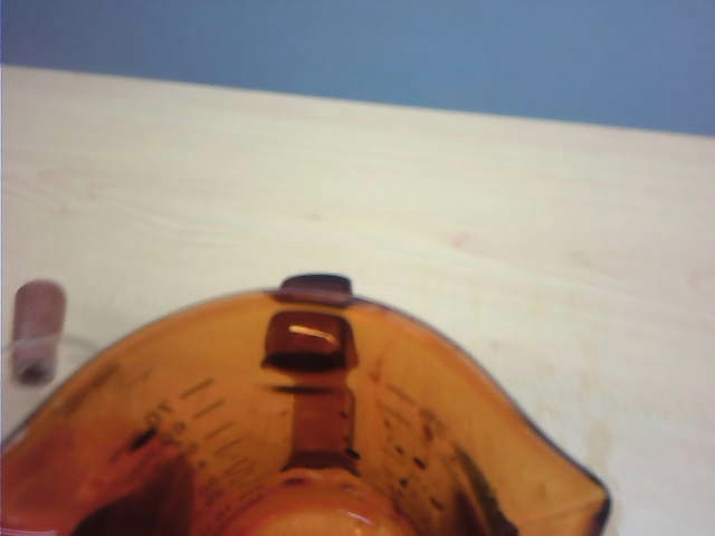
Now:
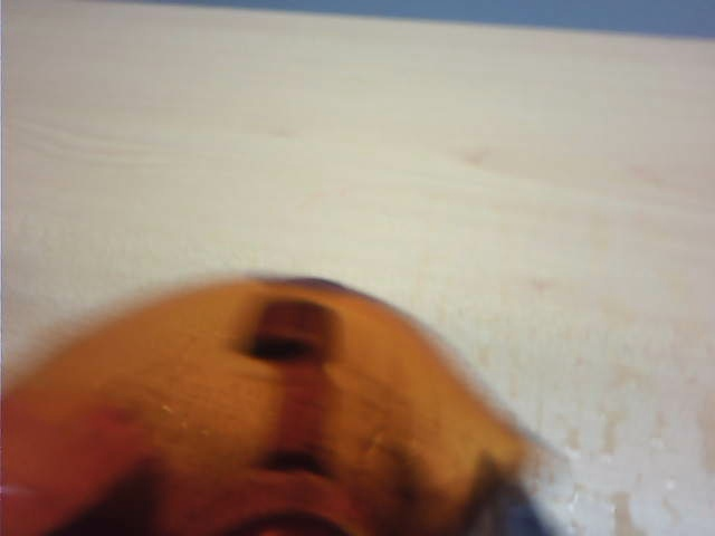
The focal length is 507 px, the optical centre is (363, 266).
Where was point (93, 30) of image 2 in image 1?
[153, 112]
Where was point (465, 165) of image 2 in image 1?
[450, 248]
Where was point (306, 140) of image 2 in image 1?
[332, 223]
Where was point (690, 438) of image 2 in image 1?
[579, 451]
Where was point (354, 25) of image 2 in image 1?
[368, 111]
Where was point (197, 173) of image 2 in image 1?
[252, 251]
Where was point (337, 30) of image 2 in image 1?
[354, 117]
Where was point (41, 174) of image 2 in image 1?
[138, 250]
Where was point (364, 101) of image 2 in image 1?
[376, 187]
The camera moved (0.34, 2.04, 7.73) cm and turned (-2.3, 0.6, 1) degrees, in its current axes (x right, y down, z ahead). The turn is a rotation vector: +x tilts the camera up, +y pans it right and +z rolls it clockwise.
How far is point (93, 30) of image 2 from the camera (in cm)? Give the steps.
Match in image 1: (153, 112)
Lens distortion: small
Corrected for the turn = (153, 112) rotated by (2.3, -0.6, -1) degrees = (141, 93)
Disparity in y = 93 - 30 = 63 px
Pixels from centre = 93 - 266 = -173 px
Depth = (focal length × move down - pixels from centre × move ahead) / disparity = (507 × 2.04 - (-173) × 7.73) / 63 = (1034.28 - (-1337.29)) / 63 = 2371.57 / 63 = 37.6 cm
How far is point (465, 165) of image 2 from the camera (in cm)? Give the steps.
Match in image 1: (450, 248)
Lens distortion: small
Corrected for the turn = (450, 248) rotated by (2.3, -0.6, -1) degrees = (444, 226)
Disparity in y = 226 - 165 = 61 px
Pixels from centre = 226 - 266 = -40 px
Depth = (focal length × move down - pixels from centre × move ahead) / disparity = (507 × 2.04 - (-40) × 7.73) / 61 = (1034.28 - (-309.2)) / 61 = 1343.48 / 61 = 22.0 cm
